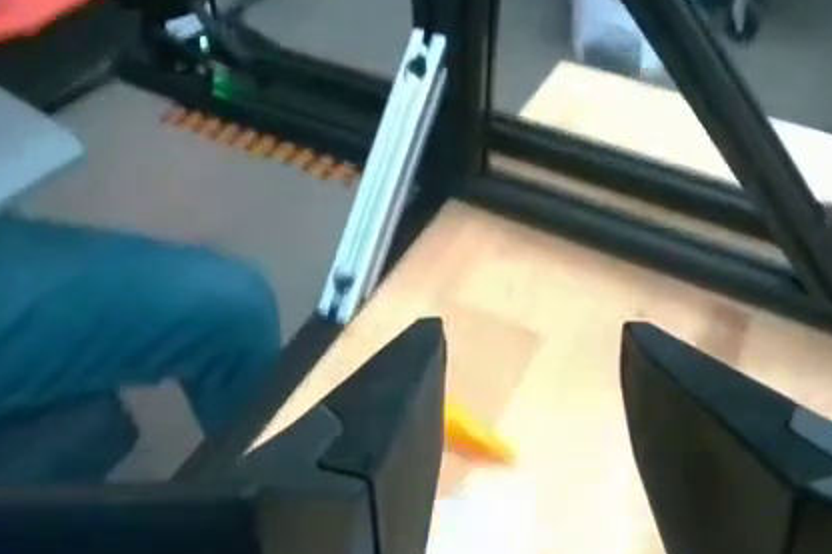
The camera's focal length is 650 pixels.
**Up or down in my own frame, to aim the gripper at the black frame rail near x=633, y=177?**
down

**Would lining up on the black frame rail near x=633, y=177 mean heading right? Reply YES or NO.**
YES.

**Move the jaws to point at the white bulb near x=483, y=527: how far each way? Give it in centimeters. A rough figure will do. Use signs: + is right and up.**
[-1, -13]

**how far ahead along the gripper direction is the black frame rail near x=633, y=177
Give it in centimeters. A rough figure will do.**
28

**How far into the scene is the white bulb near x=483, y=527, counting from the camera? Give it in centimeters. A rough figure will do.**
24

